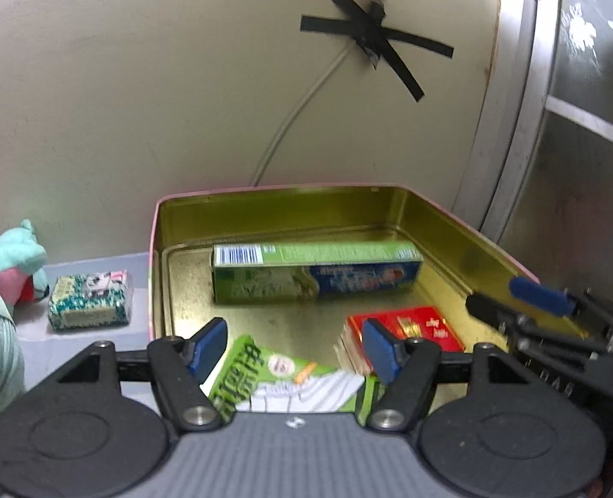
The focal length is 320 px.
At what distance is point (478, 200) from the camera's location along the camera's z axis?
0.502m

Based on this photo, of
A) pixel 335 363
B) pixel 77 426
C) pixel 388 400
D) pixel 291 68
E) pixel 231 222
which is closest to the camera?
pixel 77 426

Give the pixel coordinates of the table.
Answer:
(88, 338)

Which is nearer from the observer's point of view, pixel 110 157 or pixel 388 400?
pixel 388 400

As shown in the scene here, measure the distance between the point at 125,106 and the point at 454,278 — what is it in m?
0.391

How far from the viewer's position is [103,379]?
0.069m

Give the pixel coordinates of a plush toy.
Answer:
(15, 266)

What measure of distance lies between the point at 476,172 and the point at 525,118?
134 millimetres

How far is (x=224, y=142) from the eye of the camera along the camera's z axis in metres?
0.309

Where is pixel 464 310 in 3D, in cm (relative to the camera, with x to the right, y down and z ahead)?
(16.8, 6.5, 30.5)

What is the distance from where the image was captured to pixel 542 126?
0.387 metres

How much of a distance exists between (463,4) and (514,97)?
17.1 centimetres

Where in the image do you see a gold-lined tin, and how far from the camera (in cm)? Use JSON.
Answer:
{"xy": [451, 219], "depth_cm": 33.5}

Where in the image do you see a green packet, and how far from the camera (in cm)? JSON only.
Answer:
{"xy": [284, 377], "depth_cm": 18.5}

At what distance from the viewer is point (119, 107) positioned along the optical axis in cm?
24.1

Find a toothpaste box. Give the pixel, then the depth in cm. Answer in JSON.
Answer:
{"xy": [318, 274], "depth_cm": 28.1}

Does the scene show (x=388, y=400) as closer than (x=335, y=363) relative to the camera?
Yes

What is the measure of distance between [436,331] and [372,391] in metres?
0.087

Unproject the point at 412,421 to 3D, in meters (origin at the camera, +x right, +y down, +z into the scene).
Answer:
(0.024, 0.039, 0.061)

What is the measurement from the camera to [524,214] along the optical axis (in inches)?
18.14

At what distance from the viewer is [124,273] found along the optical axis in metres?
0.257

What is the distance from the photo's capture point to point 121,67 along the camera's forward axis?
0.723 feet

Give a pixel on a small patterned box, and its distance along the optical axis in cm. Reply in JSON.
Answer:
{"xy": [90, 302], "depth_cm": 21.5}
